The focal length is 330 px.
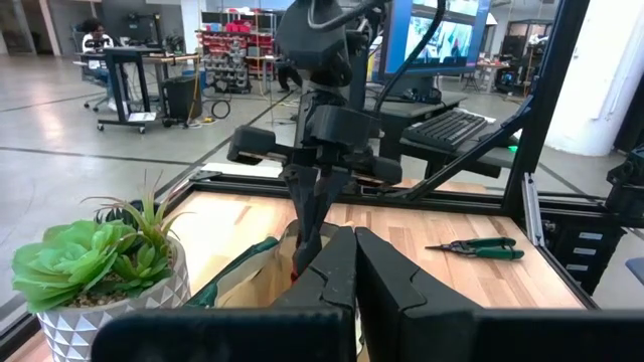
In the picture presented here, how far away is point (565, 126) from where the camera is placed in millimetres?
3601

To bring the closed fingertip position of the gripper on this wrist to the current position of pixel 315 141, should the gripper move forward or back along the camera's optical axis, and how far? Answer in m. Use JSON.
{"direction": "forward", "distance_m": 0.228}

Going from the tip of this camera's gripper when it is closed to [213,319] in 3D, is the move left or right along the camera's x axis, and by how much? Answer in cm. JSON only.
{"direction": "left", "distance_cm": 2.2}

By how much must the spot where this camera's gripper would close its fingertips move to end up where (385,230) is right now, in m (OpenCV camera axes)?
(0.109, 0.073, 0.529)

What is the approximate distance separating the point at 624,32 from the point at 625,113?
810 millimetres

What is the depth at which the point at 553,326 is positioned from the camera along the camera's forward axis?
3.5 centimetres

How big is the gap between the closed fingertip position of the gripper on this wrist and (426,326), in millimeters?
60

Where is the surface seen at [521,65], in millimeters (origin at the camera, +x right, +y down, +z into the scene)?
(2818, -1692, 4618)

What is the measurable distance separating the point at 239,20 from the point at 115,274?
535.3 cm

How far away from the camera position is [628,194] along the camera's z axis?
68.3cm

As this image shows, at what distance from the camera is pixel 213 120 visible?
169.43 inches

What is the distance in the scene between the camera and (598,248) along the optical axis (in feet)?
2.31

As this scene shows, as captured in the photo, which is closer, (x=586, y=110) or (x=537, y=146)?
(x=537, y=146)

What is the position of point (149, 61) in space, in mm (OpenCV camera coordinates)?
(-1994, -1389, 3671)

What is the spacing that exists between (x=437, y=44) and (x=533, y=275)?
2.738 feet

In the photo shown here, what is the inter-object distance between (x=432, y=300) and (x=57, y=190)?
3.10 m

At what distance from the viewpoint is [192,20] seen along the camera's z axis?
15.258 ft

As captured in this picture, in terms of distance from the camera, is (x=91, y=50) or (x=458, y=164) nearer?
(x=458, y=164)

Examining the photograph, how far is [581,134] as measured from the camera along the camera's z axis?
353.4 cm

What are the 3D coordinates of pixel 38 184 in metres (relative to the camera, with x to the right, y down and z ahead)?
(-2.208, 0.004, 2.485)

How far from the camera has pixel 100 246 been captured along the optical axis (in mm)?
294

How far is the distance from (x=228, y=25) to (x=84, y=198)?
11.672 feet

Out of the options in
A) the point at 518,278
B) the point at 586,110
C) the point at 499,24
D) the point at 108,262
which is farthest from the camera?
the point at 499,24

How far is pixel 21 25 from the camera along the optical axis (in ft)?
16.13

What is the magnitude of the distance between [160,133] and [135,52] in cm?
88.2

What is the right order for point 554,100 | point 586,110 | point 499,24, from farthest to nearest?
point 499,24
point 586,110
point 554,100

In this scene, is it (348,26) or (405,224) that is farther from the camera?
(405,224)
